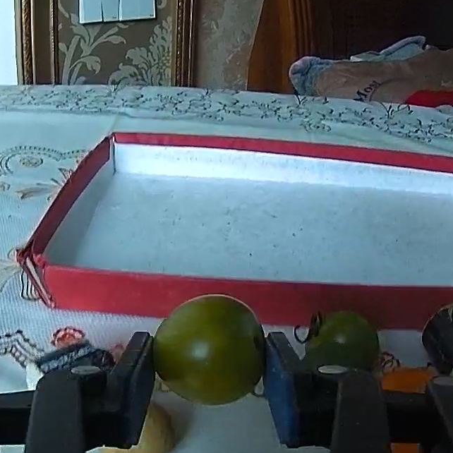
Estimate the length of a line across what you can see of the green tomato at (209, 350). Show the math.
Actual span ≈ 3.1 cm
Edges: (209, 295), (209, 405)
Span in the image = 405 - 295 = 110 px
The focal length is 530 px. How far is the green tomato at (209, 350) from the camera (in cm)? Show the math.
Distance from the camera = focal length × actual span / span in the image = 530 × 3.1 / 110 = 14.9 cm
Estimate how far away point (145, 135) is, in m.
0.417
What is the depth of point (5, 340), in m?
0.248
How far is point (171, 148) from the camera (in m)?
0.421
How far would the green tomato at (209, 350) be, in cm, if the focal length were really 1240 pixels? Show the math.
Distance from the camera = focal length × actual span / span in the image = 1240 × 3.1 / 110 = 34.9 cm
